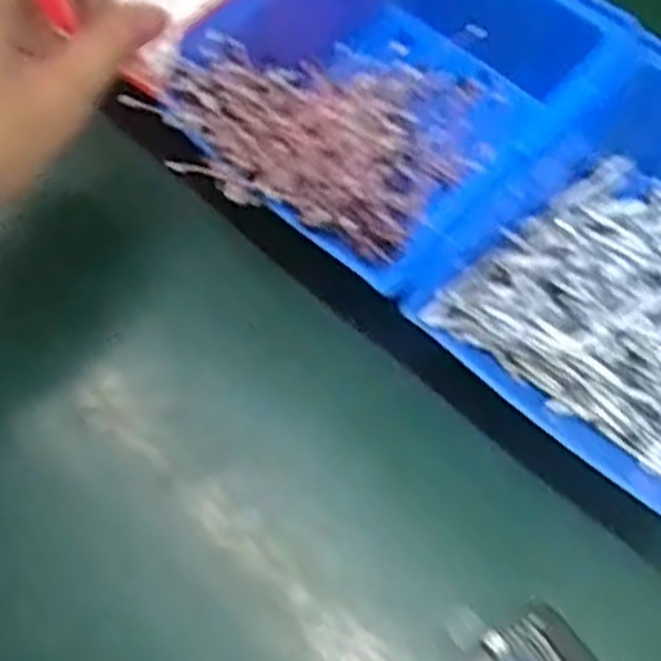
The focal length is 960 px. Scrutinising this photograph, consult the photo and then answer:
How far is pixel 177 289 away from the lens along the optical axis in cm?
38.7

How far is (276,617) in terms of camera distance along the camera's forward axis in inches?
12.71

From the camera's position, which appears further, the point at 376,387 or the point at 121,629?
the point at 376,387

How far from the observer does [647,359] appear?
0.342 m

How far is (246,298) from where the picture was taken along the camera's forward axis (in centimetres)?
38.0

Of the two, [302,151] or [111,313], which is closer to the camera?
[302,151]

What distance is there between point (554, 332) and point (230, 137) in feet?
0.443

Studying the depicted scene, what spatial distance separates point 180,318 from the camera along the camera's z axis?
1.246ft

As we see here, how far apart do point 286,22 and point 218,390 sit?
0.152m

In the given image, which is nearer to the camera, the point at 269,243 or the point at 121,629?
the point at 121,629

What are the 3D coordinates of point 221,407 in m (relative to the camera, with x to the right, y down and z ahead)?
(-0.041, 0.029, 0.359)

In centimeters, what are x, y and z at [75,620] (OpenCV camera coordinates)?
(-8.7, 9.9, 32.5)

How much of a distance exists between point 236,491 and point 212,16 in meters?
0.172

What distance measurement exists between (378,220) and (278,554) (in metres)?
0.127

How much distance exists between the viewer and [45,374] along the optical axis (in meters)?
0.375

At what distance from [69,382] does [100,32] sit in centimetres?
13.1

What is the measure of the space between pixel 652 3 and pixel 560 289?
2.451 ft

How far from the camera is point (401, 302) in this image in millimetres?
327

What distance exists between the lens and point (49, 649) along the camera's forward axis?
0.321 m

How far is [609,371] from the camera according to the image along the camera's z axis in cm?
34.0

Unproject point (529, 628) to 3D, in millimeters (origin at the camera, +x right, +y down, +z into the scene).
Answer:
(62, 92, 294)
